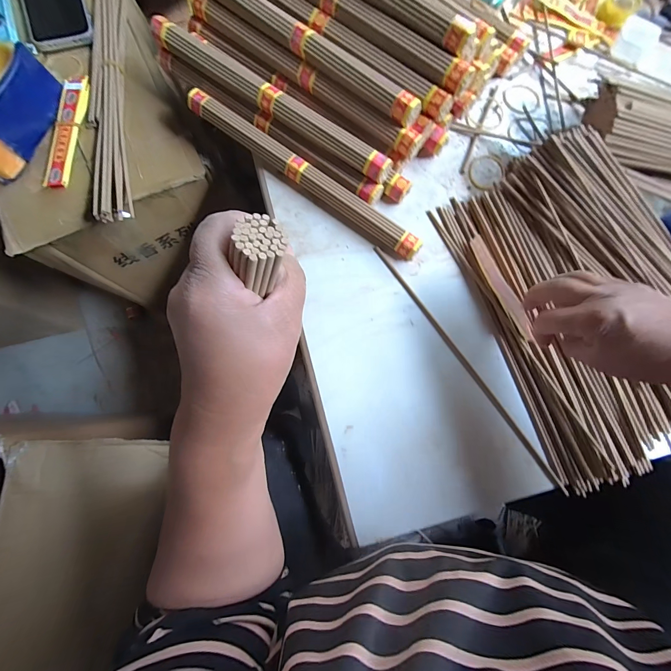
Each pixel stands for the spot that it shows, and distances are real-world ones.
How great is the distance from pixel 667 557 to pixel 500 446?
20.0cm

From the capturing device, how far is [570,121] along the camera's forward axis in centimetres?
40.5

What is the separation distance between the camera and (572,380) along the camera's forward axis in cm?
32.7

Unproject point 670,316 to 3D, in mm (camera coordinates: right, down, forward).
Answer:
(235, -14, 227)

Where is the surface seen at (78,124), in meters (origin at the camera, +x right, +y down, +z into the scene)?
(-0.329, -0.270, 0.413)

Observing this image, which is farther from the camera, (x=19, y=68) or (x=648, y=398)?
(x=19, y=68)

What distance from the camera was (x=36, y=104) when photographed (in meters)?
0.39

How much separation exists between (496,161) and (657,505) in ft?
1.37

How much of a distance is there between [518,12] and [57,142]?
0.62m

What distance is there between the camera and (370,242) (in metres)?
0.37

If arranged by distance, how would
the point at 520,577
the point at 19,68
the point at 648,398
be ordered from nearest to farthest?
the point at 520,577 < the point at 648,398 < the point at 19,68

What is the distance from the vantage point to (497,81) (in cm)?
41.2

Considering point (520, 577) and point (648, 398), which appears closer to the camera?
point (520, 577)

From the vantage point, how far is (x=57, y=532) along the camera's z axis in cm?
34.2

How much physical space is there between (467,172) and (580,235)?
142mm

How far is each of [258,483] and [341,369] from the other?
0.499ft

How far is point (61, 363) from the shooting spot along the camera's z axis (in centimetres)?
76.0

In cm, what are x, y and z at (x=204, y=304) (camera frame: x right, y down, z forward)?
(-5.7, -1.3, 13.9)

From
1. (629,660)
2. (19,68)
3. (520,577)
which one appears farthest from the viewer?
(19,68)

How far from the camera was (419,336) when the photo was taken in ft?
1.15

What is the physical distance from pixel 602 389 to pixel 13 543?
607mm

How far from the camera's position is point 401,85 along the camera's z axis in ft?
1.11
